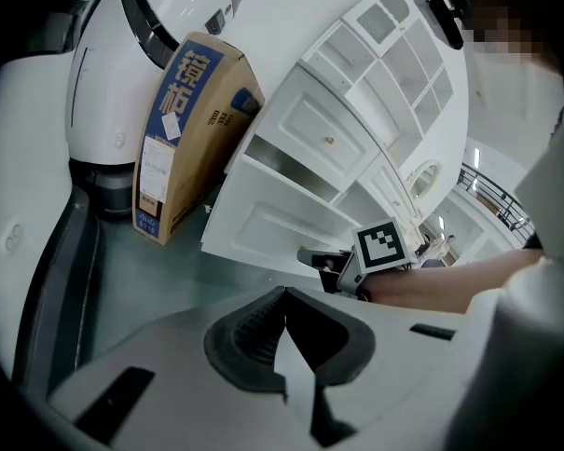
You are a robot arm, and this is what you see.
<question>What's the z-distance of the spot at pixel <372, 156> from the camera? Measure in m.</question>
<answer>About 0.417 m</answer>
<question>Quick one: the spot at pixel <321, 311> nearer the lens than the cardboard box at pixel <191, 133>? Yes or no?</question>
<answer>Yes</answer>
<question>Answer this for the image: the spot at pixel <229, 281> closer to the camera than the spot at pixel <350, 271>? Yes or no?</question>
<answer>No</answer>
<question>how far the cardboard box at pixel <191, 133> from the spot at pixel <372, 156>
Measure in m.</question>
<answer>About 0.557 m</answer>
